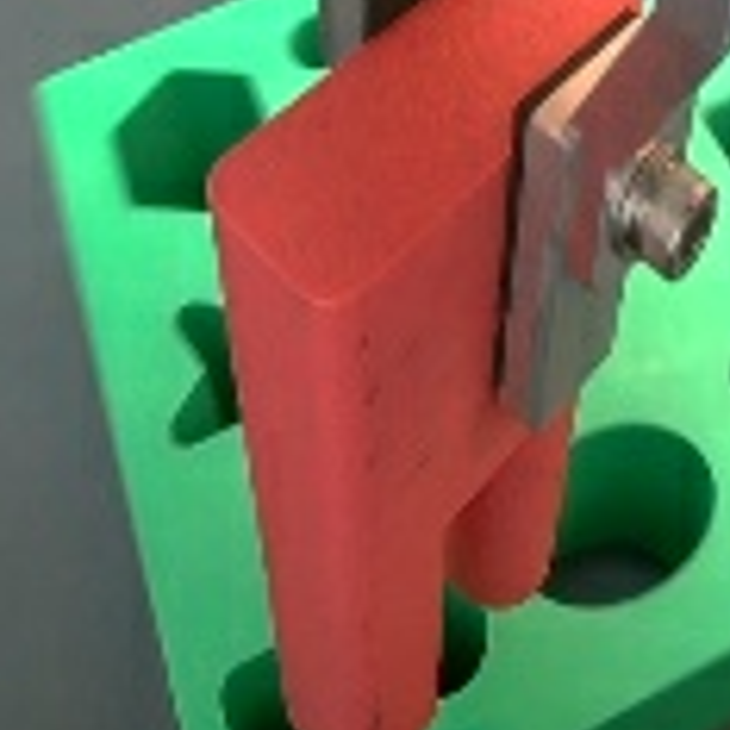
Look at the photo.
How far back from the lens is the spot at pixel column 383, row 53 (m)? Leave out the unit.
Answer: 0.131
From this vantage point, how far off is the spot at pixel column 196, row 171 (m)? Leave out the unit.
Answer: 0.365
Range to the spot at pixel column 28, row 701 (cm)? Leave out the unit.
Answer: 29.5
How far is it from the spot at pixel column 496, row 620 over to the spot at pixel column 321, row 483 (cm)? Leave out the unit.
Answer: 12.1
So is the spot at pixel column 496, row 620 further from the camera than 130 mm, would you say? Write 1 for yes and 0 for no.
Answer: 1
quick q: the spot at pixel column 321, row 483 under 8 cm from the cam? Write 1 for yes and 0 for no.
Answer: 0
